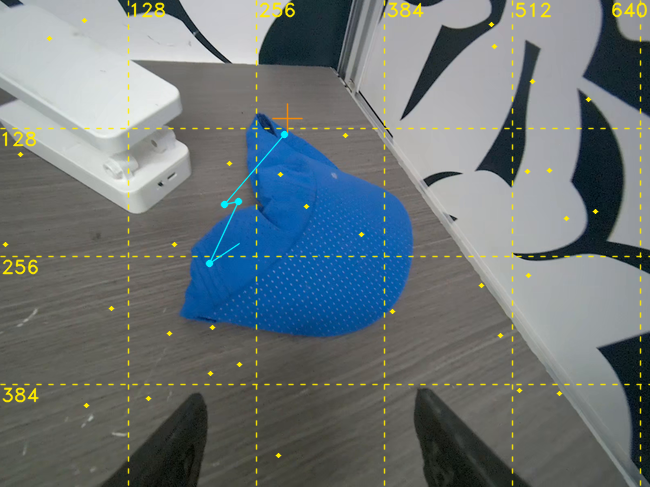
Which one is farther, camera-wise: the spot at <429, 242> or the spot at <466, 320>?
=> spot at <429, 242>
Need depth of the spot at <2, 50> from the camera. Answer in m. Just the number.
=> 0.169
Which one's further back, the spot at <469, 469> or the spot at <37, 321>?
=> spot at <37, 321>
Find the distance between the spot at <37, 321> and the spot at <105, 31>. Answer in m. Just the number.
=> 0.357
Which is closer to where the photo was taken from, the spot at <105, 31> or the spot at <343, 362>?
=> spot at <343, 362>
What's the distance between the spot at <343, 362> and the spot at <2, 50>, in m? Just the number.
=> 0.296
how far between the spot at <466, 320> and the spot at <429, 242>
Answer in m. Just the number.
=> 0.073
